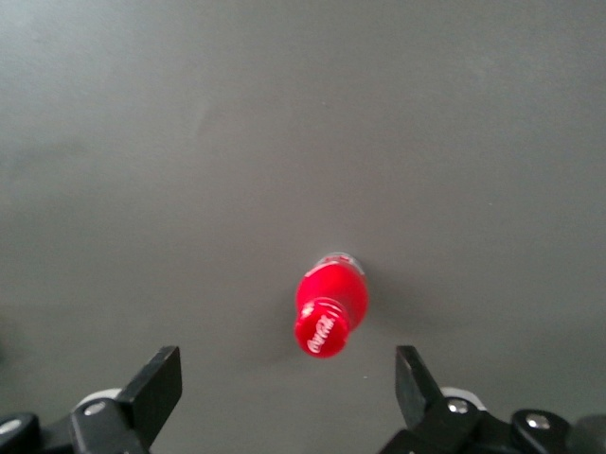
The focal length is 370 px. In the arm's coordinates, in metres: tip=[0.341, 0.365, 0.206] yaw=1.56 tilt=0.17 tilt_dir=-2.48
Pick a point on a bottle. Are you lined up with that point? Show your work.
Bottle: pixel (329, 309)
Spot straight below the gripper: (294, 334)
Offset right in the image ≈ 0.018 m
Offset up in the image ≈ 0.012 m
Image right, in the arm's axes = (cos(yaw), sin(yaw)) = (cos(1.56), sin(1.56)) = (0.011, 1.000)
Image up, in the arm's axes = (-sin(yaw), cos(yaw)) = (-1.000, 0.011)
Move = offset right * image right + offset up * image up = 0.018 * (0.011, 1.000) + 0.012 * (-1.000, 0.011) = (-0.012, 0.018) m
Target = tip + move = (0.341, 0.365) + (-0.012, 0.018) = (0.329, 0.383) m
Distance to move = sqrt((-0.012)^2 + 0.018^2) = 0.022 m
Lined up (within 0.02 m)? 0.022 >= 0.02, so no
